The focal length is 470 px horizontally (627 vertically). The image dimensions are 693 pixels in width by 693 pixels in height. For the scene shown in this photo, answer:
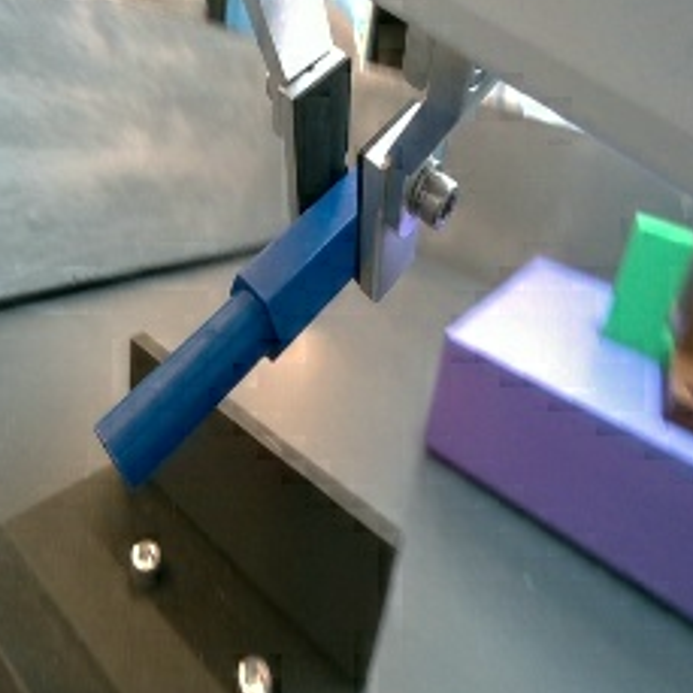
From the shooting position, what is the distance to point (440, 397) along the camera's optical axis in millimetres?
253

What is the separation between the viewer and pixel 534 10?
0.219 feet

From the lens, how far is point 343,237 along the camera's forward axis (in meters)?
0.14

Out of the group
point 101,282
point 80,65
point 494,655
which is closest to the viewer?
point 494,655

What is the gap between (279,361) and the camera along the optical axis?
0.31 meters

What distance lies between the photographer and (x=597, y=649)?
0.620 ft

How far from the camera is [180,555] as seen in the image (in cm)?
16.6

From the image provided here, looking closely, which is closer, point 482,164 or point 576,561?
point 576,561

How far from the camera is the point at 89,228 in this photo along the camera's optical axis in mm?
326

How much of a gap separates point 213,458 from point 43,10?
352mm

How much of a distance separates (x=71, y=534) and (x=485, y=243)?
1.511 ft

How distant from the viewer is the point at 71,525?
16.3 centimetres

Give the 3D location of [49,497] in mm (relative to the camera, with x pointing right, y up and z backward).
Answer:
(-111, -43, -170)

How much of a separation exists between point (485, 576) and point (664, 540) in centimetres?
7.7

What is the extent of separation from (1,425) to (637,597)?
28.9 centimetres

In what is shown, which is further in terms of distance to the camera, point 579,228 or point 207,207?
point 579,228

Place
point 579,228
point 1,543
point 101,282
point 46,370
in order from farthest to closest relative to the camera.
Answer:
1. point 579,228
2. point 101,282
3. point 46,370
4. point 1,543

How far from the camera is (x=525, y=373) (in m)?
0.23

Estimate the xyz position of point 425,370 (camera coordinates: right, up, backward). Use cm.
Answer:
(5.6, -1.3, -34.2)

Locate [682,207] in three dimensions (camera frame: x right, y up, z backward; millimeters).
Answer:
(307, 96, -444)

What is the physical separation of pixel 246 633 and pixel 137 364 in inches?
3.42

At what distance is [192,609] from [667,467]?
0.631 ft

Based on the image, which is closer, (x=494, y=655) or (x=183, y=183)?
(x=494, y=655)
